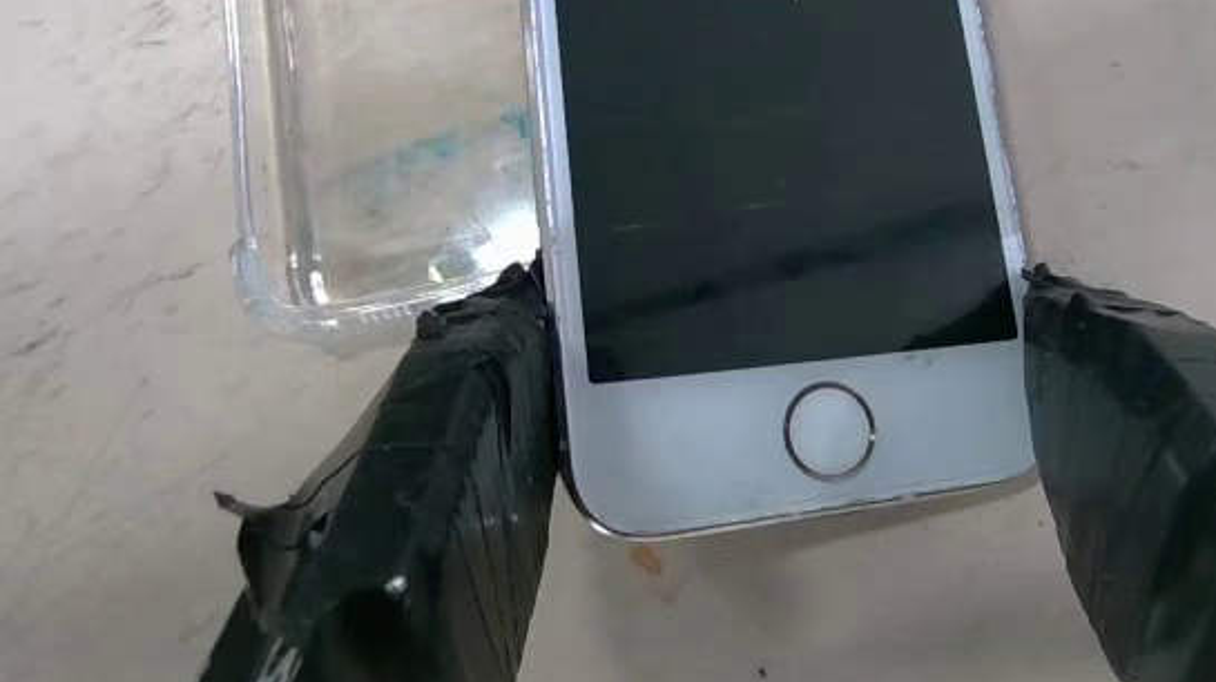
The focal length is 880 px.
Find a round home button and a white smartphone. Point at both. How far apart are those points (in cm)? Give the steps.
Round home button: at (831, 433), depth ≈ 9.7 cm
White smartphone: at (782, 235), depth ≈ 10.0 cm
Gap in the image plane ≈ 2.2 cm
Depth gap = 10.0 − 9.7 = 0.3 cm
Straight-line distance = √(gap in the image plane² + depth gap²) = √(2.2² + 0.3²) = 2.2 cm
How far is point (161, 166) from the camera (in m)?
0.13
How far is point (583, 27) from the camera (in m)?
0.10
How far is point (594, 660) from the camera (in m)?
0.11
